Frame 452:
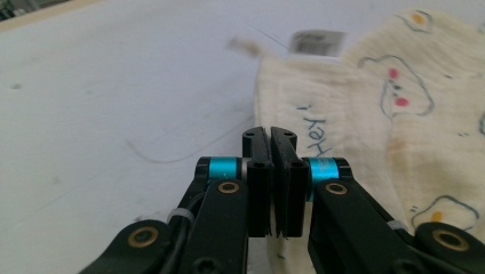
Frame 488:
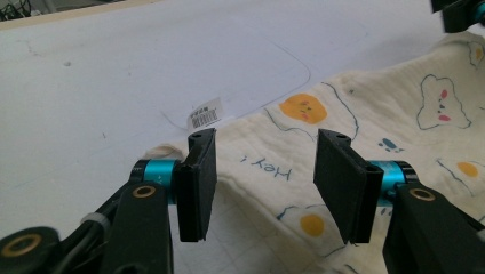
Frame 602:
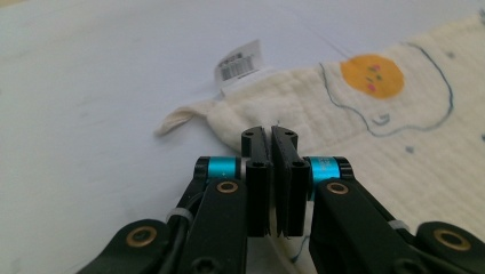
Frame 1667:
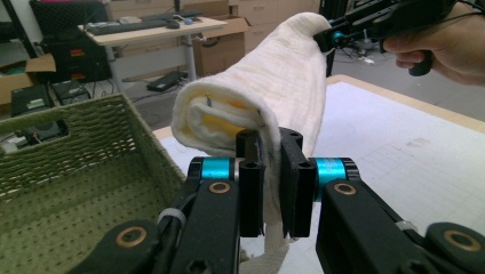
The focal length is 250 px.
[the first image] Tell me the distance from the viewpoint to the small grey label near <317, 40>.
Around 8.4 inches

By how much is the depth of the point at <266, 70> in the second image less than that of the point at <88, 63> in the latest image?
84.8 inches

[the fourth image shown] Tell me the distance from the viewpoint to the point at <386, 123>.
Around 21.2 inches

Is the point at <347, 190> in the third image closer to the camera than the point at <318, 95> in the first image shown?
Yes

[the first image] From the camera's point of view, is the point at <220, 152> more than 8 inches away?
No

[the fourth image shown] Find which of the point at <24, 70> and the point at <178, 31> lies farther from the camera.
The point at <24, 70>

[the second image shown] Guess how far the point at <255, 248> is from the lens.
Around 5.0 inches

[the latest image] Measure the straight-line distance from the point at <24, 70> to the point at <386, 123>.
Around 102.6 inches

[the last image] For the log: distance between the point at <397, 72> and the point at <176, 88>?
Around 90.8 inches

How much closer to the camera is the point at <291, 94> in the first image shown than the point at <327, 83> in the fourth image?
22.4 inches

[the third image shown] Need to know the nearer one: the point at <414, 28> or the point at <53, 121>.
The point at <53, 121>

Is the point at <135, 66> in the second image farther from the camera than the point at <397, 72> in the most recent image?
No

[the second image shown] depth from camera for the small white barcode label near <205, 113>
Around 7.4 inches

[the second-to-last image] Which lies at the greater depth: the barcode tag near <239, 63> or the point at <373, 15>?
The point at <373, 15>

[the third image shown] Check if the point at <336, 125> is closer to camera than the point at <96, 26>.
Yes

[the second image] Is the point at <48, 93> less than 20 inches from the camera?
Yes

